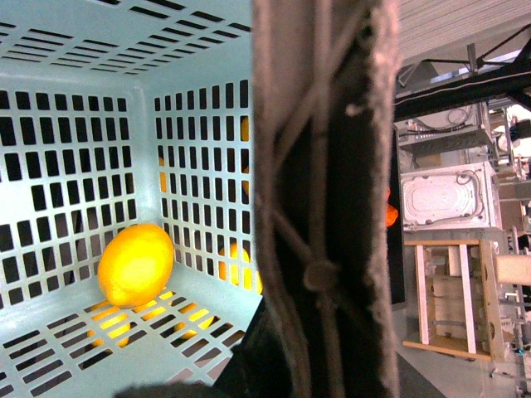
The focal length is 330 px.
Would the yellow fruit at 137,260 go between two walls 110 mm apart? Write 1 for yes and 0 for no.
1
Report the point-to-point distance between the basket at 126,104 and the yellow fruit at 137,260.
about 140 mm
